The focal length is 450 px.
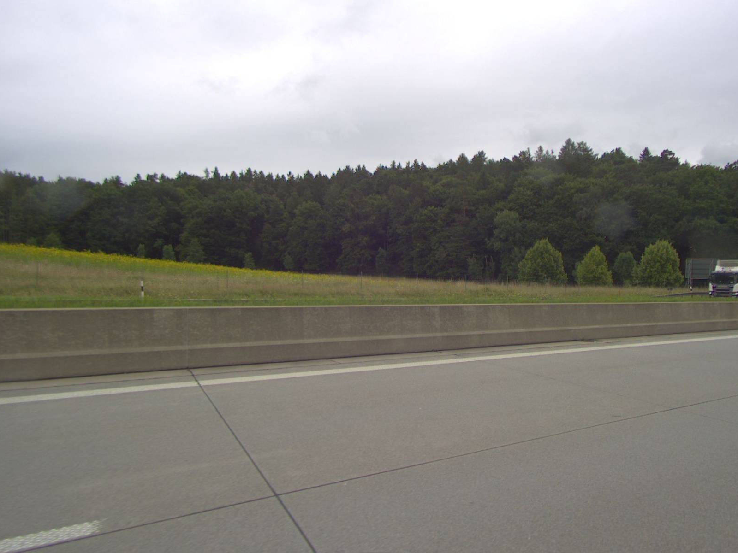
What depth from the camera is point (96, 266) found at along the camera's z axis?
39.3 m

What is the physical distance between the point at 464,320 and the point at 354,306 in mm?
2907

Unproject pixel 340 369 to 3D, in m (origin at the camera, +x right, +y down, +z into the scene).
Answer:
(-0.45, 1.44, 7.29)

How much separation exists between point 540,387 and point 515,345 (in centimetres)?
367

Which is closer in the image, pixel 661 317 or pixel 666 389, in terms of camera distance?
pixel 666 389

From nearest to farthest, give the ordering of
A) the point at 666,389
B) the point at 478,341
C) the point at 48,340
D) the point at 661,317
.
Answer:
the point at 666,389 → the point at 48,340 → the point at 478,341 → the point at 661,317

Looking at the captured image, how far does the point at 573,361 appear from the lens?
8.19 metres

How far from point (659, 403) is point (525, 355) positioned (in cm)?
344

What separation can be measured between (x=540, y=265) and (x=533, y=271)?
47.0 inches

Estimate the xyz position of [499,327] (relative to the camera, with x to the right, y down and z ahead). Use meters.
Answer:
(3.18, 1.21, 11.02)

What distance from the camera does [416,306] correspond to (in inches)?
390

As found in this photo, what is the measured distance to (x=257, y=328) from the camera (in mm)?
8188

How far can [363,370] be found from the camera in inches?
283

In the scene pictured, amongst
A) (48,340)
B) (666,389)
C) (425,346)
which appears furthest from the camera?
(425,346)

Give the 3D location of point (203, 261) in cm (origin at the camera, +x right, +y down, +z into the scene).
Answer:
(-2115, -183, 5851)

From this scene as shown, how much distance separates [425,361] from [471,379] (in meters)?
1.44

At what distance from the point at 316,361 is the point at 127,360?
116 inches

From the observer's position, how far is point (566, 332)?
12.1 m

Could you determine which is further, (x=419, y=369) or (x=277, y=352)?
(x=277, y=352)

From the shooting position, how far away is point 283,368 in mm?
7191

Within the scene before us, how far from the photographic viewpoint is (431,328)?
33.0 feet

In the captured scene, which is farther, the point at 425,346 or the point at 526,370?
the point at 425,346

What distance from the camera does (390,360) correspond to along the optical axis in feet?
26.3
